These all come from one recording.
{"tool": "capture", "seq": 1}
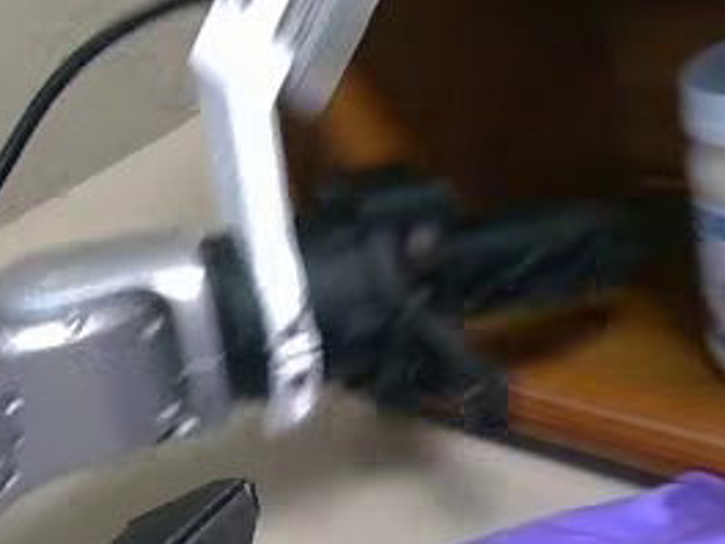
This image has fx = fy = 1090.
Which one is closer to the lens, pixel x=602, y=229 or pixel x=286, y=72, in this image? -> Pixel x=286, y=72
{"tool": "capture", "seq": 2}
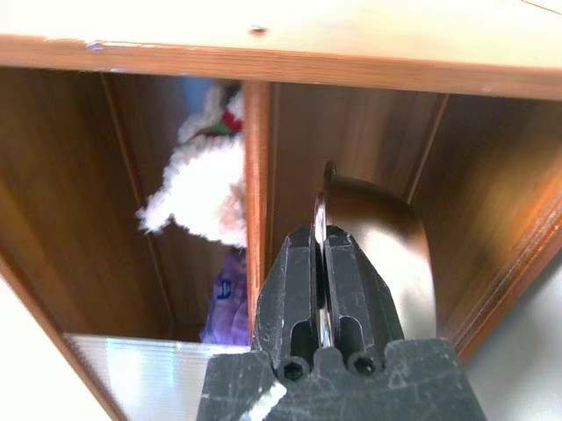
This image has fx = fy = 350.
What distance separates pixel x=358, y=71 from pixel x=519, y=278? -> Approx. 17.4 centimetres
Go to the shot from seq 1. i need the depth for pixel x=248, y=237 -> Approx. 26.4 centimetres
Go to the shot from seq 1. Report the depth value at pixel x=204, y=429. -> Approx. 28.6 centimetres
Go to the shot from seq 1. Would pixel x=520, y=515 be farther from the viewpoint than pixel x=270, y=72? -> Yes
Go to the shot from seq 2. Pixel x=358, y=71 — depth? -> Approx. 13.6 centimetres
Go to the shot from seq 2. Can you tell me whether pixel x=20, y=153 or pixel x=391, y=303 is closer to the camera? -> Pixel x=391, y=303
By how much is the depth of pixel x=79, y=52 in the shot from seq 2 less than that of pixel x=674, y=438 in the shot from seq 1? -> 17.2 centimetres
